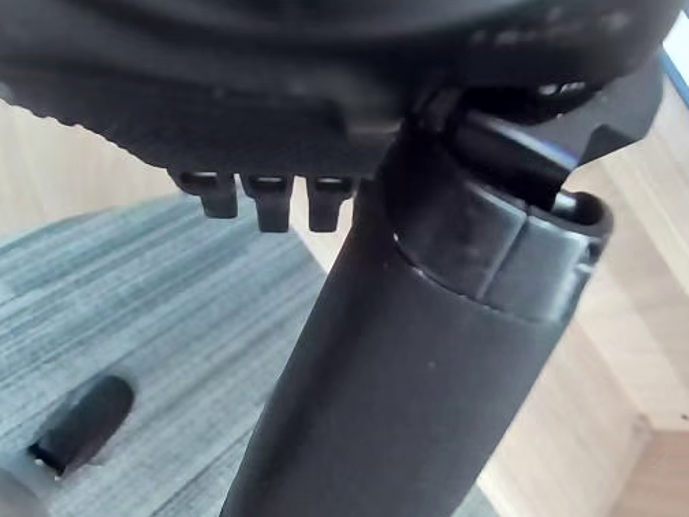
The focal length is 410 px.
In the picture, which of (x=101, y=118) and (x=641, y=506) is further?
(x=641, y=506)

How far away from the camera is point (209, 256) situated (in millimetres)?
626

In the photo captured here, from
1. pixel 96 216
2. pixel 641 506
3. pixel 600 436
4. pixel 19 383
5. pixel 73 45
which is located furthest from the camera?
pixel 600 436

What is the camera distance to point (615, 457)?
0.75m

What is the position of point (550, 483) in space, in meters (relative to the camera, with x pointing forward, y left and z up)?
(0.675, -0.346, -0.380)

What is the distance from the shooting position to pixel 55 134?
0.37 meters

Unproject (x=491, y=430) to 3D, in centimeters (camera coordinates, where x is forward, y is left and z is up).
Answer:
(5.8, -2.1, -2.5)

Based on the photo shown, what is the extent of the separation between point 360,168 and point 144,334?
0.57m

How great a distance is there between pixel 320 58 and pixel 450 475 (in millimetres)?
58

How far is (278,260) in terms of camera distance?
671 mm

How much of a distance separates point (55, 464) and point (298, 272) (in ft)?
1.34

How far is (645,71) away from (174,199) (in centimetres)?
64.6

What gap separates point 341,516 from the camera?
0.06m

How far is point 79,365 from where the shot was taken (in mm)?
512

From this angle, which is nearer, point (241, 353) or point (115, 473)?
point (115, 473)

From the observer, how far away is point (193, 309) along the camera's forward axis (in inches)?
23.26

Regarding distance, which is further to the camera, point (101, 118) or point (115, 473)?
point (115, 473)

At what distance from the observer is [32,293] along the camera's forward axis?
51.7 cm

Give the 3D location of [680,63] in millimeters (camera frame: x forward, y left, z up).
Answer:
(353, -274, 158)

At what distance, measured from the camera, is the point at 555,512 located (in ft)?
2.18

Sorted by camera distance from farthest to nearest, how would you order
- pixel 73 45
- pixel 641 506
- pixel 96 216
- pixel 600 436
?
pixel 600 436 > pixel 641 506 > pixel 96 216 > pixel 73 45

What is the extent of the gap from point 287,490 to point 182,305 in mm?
573

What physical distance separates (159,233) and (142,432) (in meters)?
0.28
